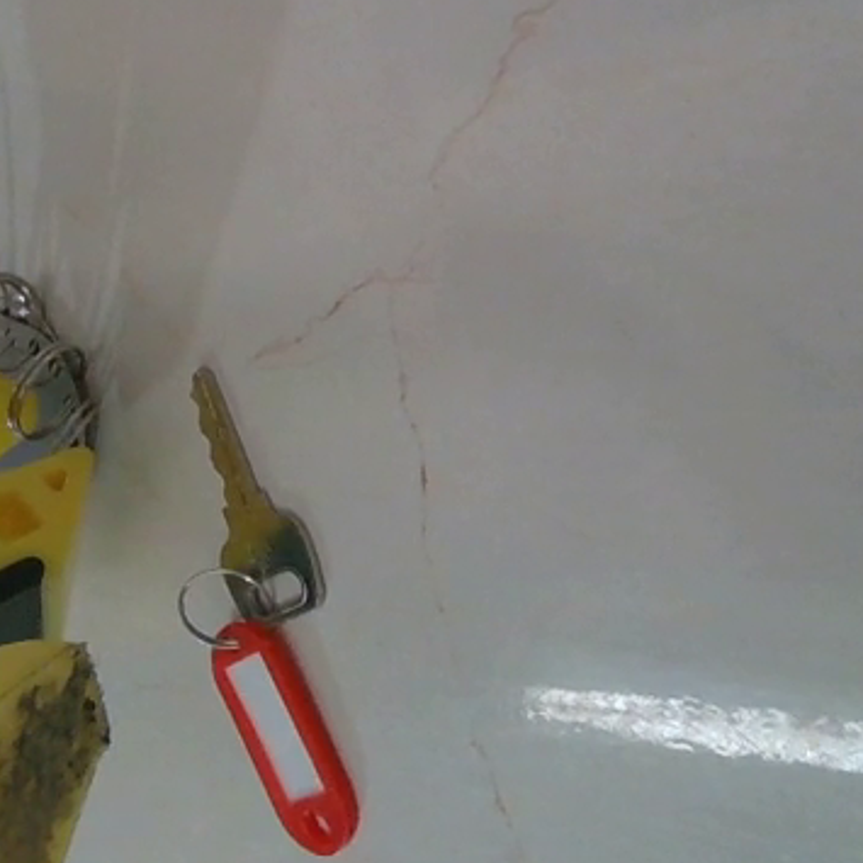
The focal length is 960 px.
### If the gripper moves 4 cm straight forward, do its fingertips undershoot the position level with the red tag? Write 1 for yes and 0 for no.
1

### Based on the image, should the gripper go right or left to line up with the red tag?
Left.

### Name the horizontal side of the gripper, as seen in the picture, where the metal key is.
Left.

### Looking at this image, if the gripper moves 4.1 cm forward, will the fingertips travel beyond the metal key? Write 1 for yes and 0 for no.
0

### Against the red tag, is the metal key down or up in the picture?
Up.

